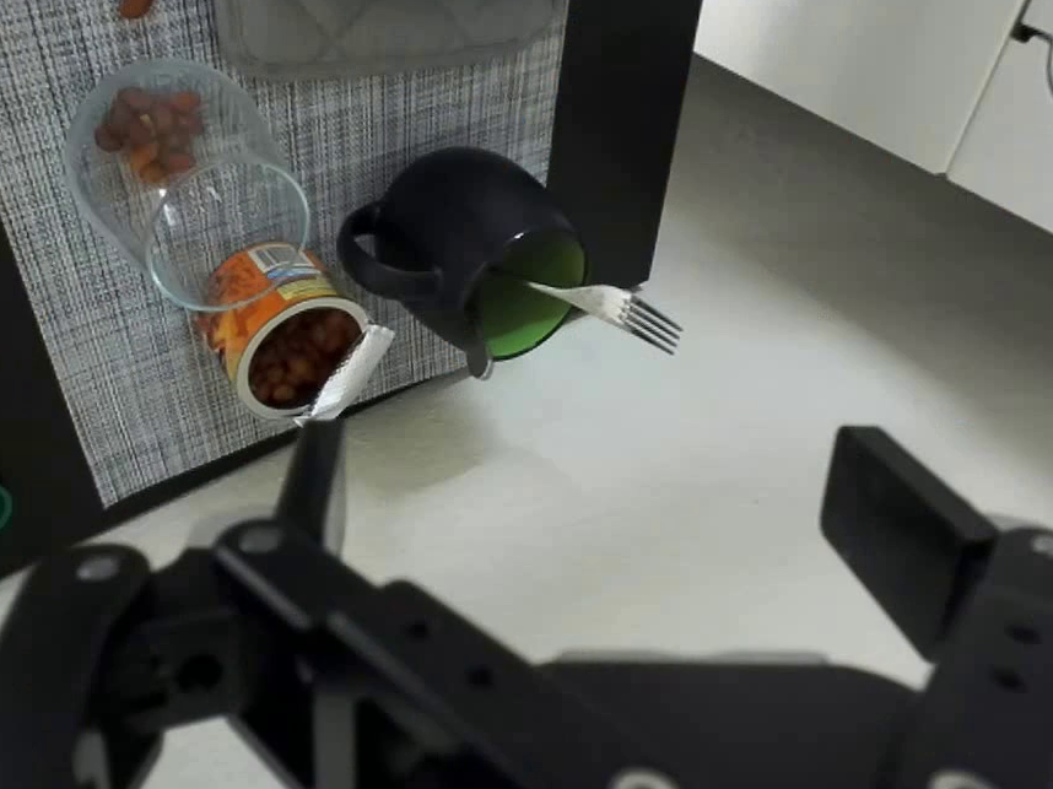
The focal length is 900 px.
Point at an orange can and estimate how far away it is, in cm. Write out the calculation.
Position in the image: (282, 339)
Opposite edges: (220, 267), (326, 379)
Span in pixels = √((326 − 220)² + (379 − 267)²) = 154 px
Physical span ≈ 9.0 cm
Depth = focal length × physical span / span in pixels = 900 × 9.0 / 154 = 52.6 cm
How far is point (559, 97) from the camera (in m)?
0.564
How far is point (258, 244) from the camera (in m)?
0.506
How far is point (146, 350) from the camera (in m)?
0.512
